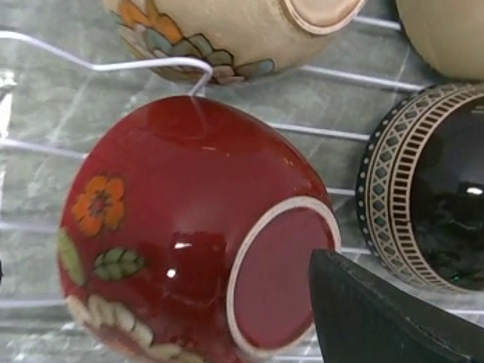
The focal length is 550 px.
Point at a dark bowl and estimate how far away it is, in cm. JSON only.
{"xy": [473, 195], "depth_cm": 23.8}
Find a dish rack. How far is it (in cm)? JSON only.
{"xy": [7, 77], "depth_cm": 26.6}
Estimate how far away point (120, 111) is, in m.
0.280
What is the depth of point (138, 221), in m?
0.182
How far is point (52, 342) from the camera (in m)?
0.288
